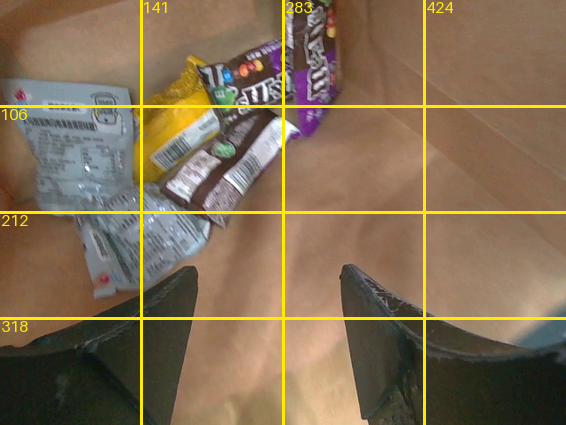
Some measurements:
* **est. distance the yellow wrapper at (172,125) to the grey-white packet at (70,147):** 7.8 centimetres
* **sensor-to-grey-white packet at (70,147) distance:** 25.4 centimetres
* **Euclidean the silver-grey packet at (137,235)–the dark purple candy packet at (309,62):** 17.3 centimetres
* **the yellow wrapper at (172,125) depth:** 25.9 centimetres
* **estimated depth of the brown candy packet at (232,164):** 25.5 centimetres
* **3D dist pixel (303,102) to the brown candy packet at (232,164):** 7.1 centimetres
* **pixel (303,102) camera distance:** 25.7 centimetres
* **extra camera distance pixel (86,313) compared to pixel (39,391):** 16.7 centimetres
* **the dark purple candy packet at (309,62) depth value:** 24.5 centimetres
